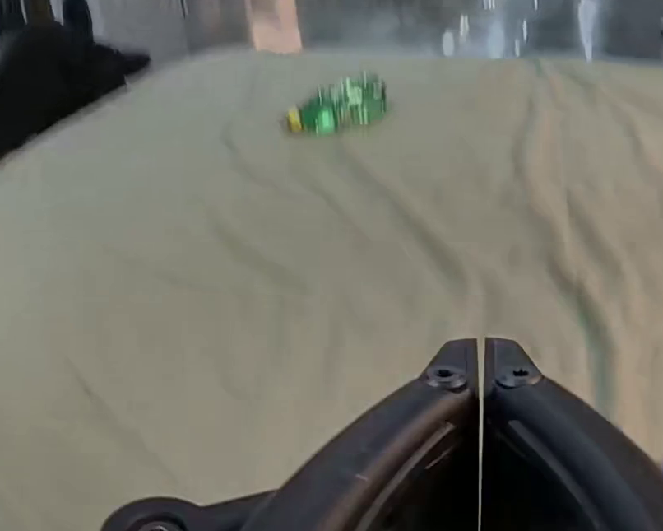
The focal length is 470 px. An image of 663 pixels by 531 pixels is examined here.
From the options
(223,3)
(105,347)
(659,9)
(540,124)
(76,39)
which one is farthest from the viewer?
(223,3)

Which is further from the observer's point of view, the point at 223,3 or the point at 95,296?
the point at 223,3

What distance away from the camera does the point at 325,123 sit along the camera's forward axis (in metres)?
0.655

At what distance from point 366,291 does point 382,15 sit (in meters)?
3.680

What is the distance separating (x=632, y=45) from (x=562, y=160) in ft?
8.480

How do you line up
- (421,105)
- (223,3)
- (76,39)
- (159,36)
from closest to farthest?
(421,105)
(76,39)
(159,36)
(223,3)

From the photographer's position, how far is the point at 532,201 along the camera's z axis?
0.446m

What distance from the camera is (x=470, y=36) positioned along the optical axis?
8.878 ft

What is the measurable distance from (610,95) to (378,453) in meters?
0.752

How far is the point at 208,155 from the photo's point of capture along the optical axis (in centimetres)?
63.5

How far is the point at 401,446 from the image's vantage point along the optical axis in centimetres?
7.8

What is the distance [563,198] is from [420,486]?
1.426 feet

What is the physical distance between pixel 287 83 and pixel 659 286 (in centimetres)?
72.0

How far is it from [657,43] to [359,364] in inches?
120.85

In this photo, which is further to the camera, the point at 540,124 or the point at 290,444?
the point at 540,124

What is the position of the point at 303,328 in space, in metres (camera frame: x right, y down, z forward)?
(-0.023, 0.049, 0.376)

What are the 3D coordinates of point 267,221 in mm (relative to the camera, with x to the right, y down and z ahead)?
(-67, -44, 494)

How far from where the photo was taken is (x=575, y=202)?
1.414ft

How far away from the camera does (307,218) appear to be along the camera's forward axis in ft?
1.595

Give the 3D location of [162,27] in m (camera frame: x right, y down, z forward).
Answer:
(-1.004, -1.200, 2.296)

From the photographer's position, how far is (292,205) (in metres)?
0.510

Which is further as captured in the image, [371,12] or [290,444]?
[371,12]

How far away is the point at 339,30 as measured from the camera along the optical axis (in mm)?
3226
